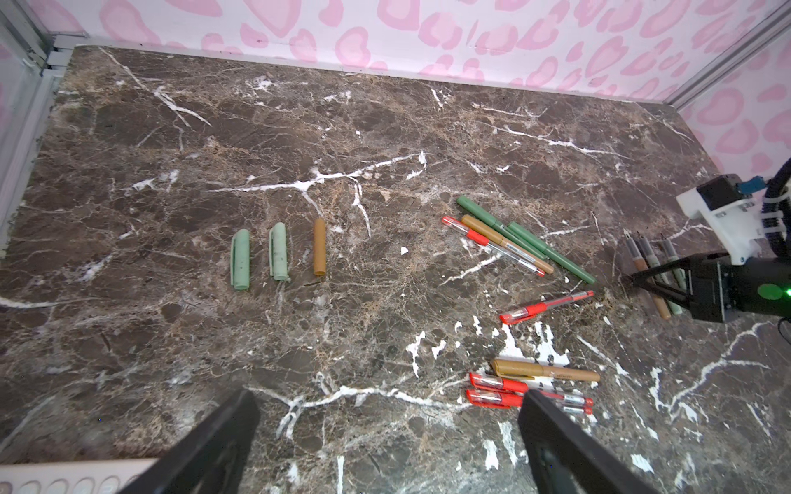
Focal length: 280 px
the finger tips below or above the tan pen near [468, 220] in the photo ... below
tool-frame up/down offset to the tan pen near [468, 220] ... down by 5 centimetres
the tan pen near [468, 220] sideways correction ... right by 11 centimetres
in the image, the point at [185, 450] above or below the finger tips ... below
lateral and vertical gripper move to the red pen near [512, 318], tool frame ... right by 15 centimetres; down by 13 centimetres
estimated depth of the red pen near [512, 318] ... 33 centimetres
